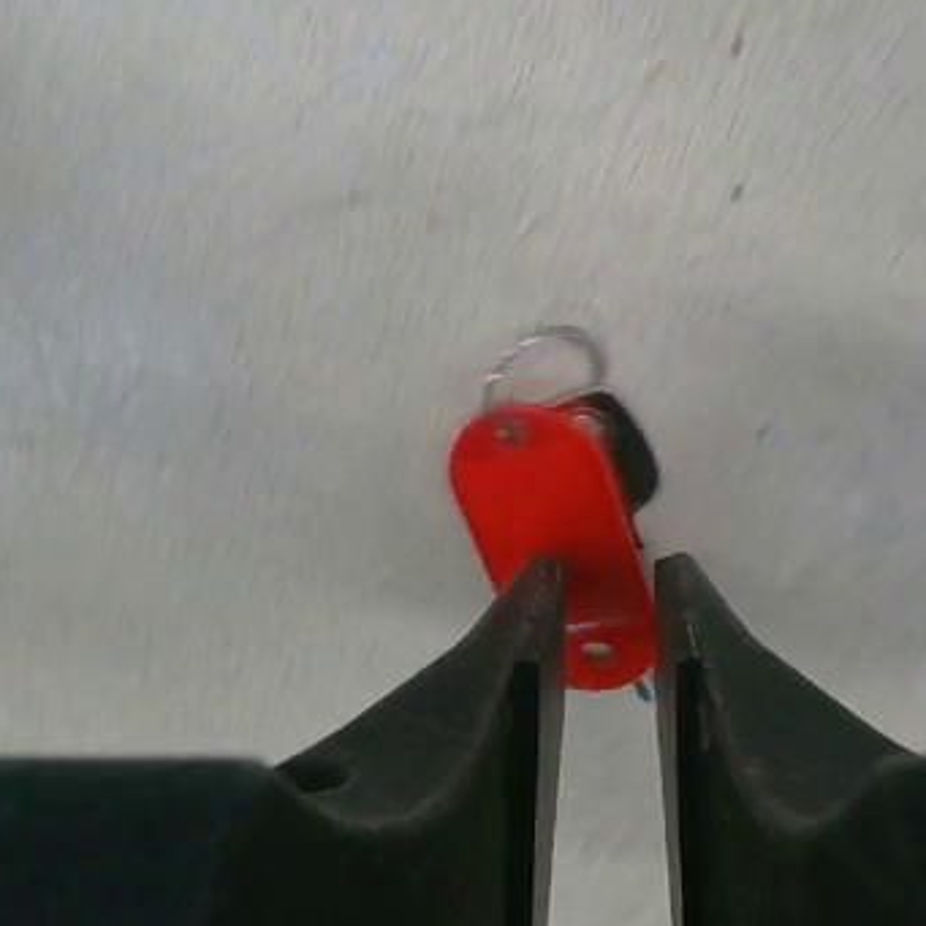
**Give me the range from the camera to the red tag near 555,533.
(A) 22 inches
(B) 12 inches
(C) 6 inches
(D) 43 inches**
(C)

